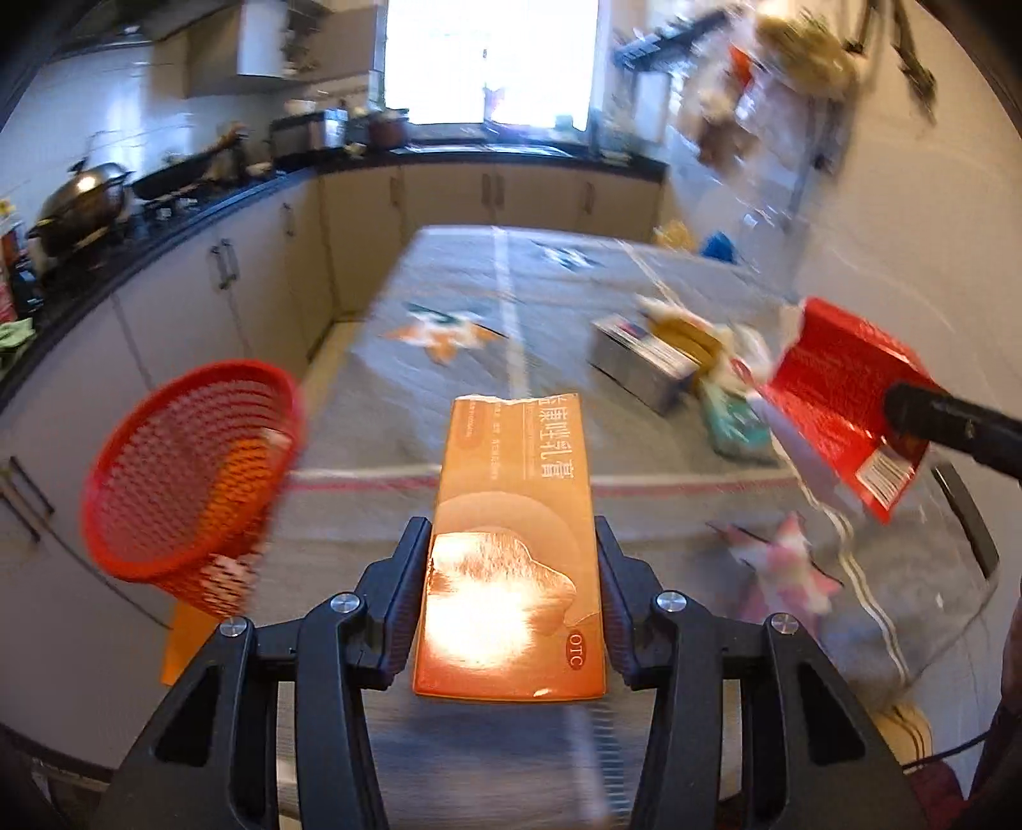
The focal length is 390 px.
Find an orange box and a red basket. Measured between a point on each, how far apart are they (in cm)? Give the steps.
Orange box: at (512, 624), depth ≈ 8.8 cm
Red basket: at (183, 488), depth ≈ 27.7 cm
Difference across the image ≈ 31.4 cm
Depth difference = 27.7 - 8.8 = 18.9 cm
Distance = √(difference across the image² + depth difference²) = √(31.4² + 18.9²) = 36.6 cm
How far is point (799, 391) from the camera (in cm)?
12.9
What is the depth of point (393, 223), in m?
1.430
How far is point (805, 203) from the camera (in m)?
0.606
